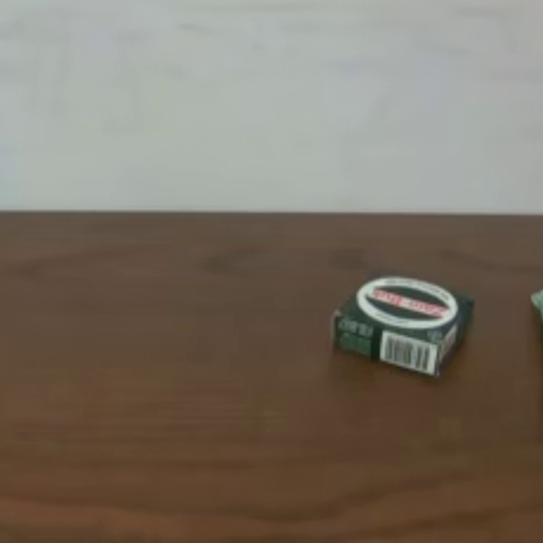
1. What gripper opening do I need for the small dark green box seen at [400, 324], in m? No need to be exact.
0.07 metres
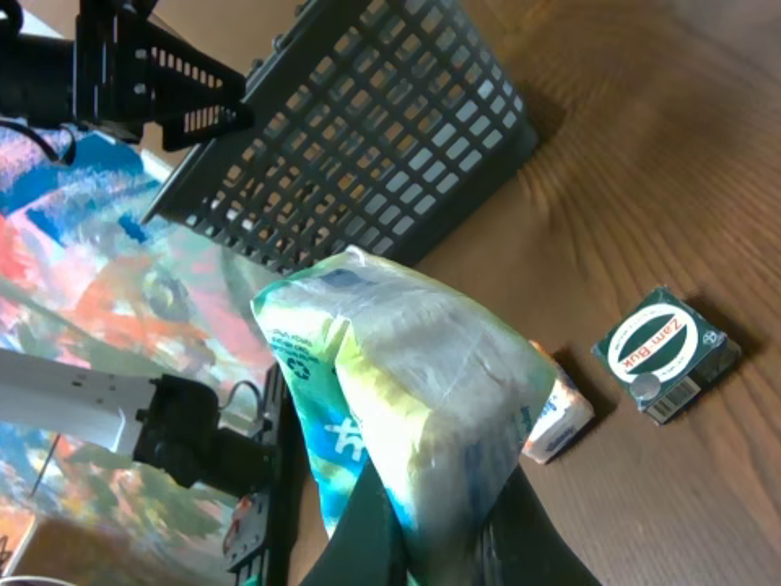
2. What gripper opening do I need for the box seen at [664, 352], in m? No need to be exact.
0.06 metres
